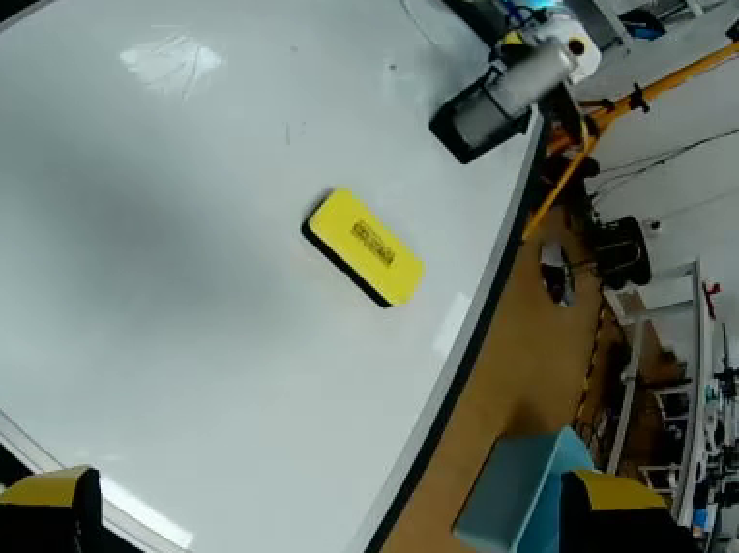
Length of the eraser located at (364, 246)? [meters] around 0.115 meters
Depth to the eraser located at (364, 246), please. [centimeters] Around 34.2 centimeters.
